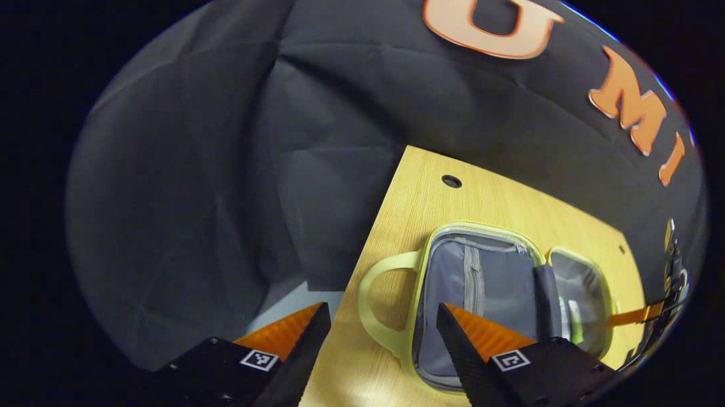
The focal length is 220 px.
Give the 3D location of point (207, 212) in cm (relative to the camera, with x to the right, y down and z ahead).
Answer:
(-40.7, 1.9, 45.4)

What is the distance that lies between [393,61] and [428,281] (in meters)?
0.57

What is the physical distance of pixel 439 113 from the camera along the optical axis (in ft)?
1.74

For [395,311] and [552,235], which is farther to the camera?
[552,235]

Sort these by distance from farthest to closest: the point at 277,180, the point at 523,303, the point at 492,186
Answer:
the point at 277,180 → the point at 492,186 → the point at 523,303

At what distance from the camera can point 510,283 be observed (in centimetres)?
26.2

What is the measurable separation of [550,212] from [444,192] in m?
0.41

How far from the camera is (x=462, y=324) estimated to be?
0.10 meters

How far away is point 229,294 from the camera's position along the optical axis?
0.63 metres

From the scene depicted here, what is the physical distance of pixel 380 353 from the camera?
201 mm

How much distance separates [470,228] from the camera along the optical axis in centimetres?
32.2

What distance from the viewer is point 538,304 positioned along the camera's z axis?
0.709 ft

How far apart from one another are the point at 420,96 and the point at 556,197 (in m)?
0.63

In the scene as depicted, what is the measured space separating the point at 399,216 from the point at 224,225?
503 mm

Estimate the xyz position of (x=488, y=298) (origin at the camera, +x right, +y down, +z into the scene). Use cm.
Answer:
(18.3, 15.7, 24.7)

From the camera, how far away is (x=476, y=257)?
0.30 metres

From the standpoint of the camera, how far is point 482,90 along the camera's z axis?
42.0 centimetres

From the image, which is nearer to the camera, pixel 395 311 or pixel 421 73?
pixel 395 311

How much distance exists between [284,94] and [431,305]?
2.111 ft

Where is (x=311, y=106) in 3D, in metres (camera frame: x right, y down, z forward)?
(-0.154, -0.317, 0.553)

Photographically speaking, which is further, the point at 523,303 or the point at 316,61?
the point at 316,61

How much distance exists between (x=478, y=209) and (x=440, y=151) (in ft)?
0.88

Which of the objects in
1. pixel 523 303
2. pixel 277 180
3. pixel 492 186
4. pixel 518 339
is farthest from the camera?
pixel 277 180
